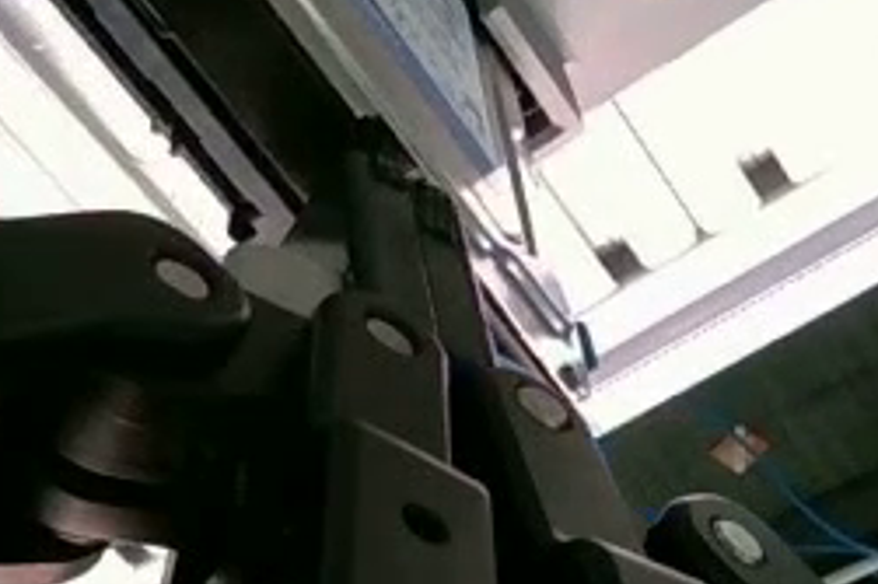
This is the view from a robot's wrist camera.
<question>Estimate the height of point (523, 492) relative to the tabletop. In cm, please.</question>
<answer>21.2</answer>
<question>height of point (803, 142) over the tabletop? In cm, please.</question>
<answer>0.0</answer>
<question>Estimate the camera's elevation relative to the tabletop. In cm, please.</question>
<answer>29.9</answer>
